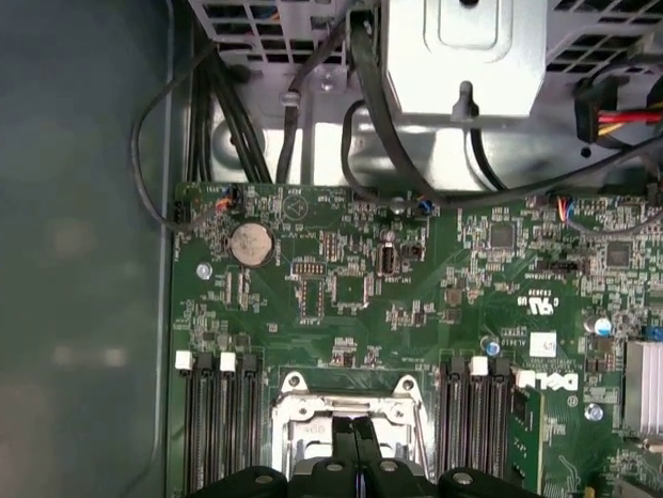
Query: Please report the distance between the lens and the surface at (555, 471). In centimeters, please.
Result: Around 20.6 centimeters.
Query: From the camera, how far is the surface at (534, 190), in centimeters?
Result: Around 19.9 centimeters.
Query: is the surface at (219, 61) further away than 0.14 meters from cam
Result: Yep.
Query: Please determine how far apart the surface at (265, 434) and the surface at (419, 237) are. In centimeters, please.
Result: Around 12.3 centimeters.
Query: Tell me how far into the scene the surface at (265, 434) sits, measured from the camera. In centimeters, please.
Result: Around 20.5 centimeters.
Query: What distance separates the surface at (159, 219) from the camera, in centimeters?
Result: Around 18.1 centimeters.
